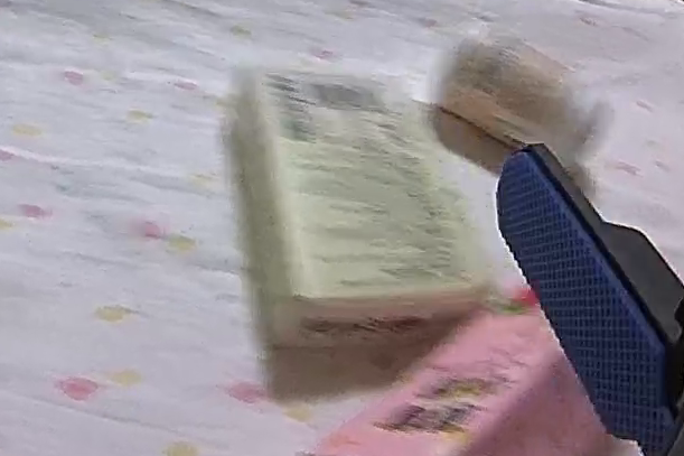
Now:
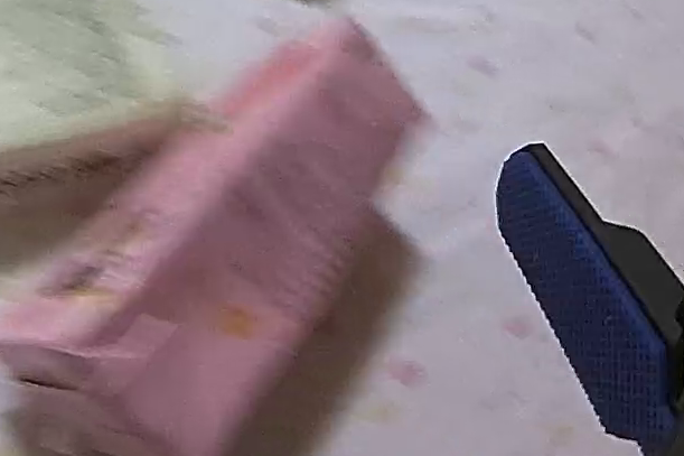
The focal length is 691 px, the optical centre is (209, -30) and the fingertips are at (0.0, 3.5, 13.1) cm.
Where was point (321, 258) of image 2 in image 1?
[587, 429]
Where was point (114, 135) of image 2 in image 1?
[430, 302]
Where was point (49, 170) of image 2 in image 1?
[370, 322]
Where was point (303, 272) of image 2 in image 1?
[576, 438]
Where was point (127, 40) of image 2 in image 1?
[450, 224]
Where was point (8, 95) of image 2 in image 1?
[355, 254]
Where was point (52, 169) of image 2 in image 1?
[372, 321]
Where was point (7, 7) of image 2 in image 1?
[351, 172]
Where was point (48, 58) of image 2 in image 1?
[387, 227]
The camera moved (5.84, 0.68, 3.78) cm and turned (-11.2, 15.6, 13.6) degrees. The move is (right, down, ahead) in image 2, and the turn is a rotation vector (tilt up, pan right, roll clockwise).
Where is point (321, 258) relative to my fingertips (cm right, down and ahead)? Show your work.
Match in image 1: (587, 429)
Lens distortion: too large to triangulate
Depth ≈ 14.2 cm
Right of the camera ≈ 2.5 cm
Down from the camera ≈ 6.4 cm
Offset = (right, down, depth) - fingertips = (2.5, 6.4, 14.2) - (0.0, 3.5, 13.1) = (2.5, 2.9, 1.1) cm
Between the fingers? no
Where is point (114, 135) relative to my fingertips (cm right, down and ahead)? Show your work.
Match in image 1: (430, 302)
Lens distortion: too large to triangulate
Depth ≈ 18.6 cm
Right of the camera ≈ -2.6 cm
Down from the camera ≈ 4.6 cm
Offset = (right, down, depth) - fingertips = (-2.6, 4.6, 18.6) - (0.0, 3.5, 13.1) = (-2.6, 1.1, 5.5) cm
Between the fingers? no
